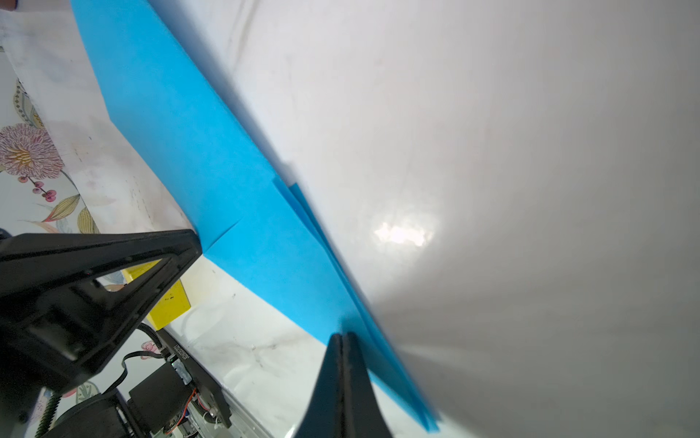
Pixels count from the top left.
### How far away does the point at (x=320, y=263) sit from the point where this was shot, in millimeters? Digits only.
86

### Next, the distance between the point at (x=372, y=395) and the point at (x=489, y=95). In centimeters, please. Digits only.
7.1

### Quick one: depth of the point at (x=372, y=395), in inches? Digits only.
2.5

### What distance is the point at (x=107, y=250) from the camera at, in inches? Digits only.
4.9

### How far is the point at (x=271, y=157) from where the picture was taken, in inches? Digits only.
3.2

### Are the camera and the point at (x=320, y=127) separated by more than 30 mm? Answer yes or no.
Yes

